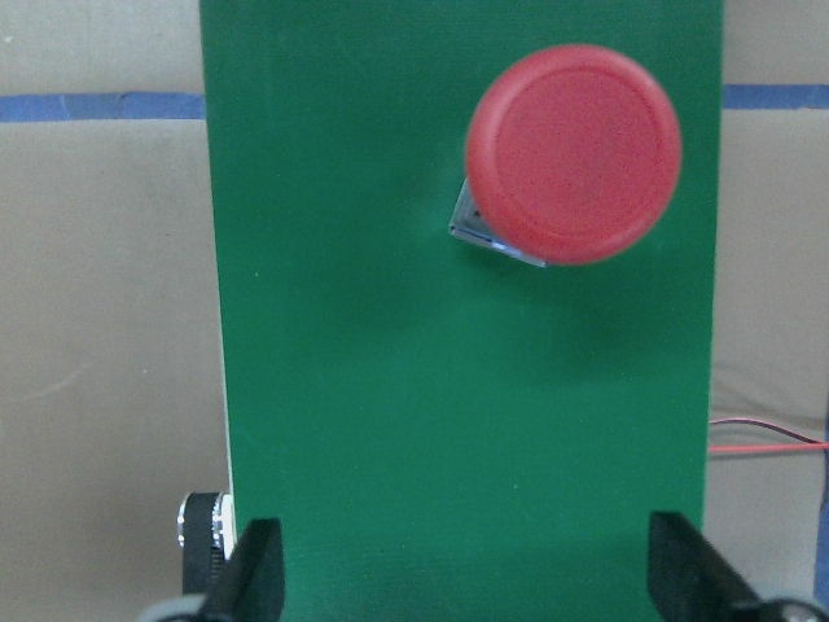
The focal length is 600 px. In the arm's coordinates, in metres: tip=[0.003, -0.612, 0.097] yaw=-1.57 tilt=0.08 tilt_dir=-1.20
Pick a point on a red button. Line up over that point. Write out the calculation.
Red button: pixel (574, 143)
Spot straight below the gripper: (448, 487)
Gap right in the image ≈ 0.020 m
Gap up in the image ≈ 0.094 m
Image right, in the arm's axes = (cos(yaw), sin(yaw)) = (cos(-1.57), sin(-1.57)) = (0.001, -1.000)
Image up, in the arm's axes = (-sin(yaw), cos(yaw)) = (1.000, 0.001)
Move = gap right · image right + gap up · image up = 0.020 · (0.001, -1.000) + 0.094 · (1.000, 0.001) = (0.094, -0.020) m
Goal = tip + move = (0.003, -0.612) + (0.094, -0.020) = (0.097, -0.632) m
Distance to move = √(0.094² + (-0.020)²) = 0.096 m
Lined up before moving (within 0.02 m)? 0.096 ≥ 0.02, so no
